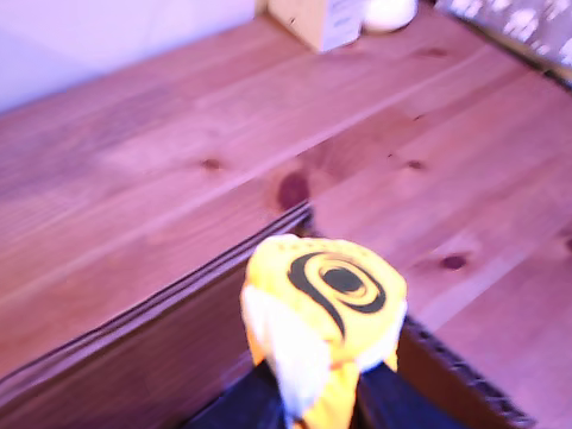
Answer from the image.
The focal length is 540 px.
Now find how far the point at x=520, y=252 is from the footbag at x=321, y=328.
Just about 353 millimetres.
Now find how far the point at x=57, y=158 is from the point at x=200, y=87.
Just about 141 millimetres.
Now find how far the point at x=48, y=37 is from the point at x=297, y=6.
Just about 234 millimetres.
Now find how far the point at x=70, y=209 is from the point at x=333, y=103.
Just about 244 millimetres.
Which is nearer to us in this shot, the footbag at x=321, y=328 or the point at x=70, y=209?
The footbag at x=321, y=328 is closer.
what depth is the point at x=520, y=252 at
403 millimetres.
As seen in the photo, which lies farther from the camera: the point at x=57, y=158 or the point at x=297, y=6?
It's the point at x=297, y=6.
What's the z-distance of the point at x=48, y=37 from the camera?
I'd say 453 millimetres.
